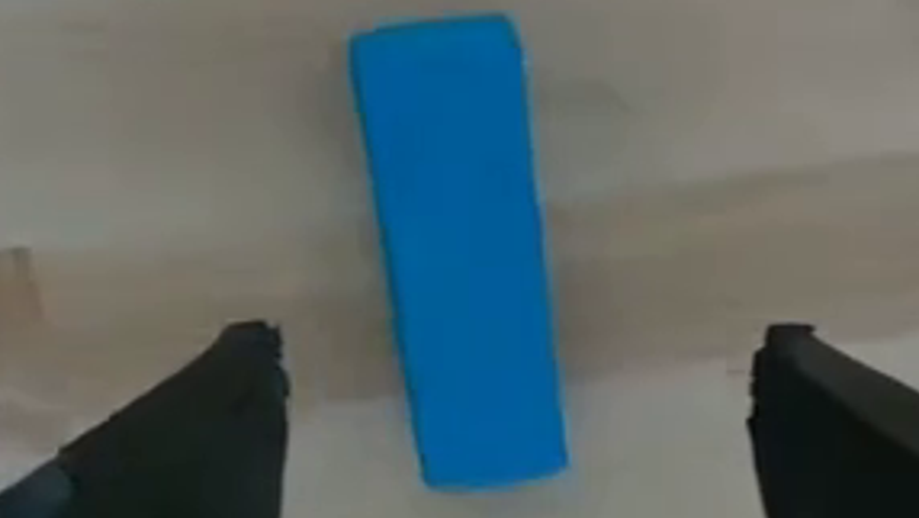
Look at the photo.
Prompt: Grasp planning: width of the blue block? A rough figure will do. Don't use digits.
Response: Twenty-five millimetres.

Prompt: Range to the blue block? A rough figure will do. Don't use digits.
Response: One hundred fifty-five millimetres.

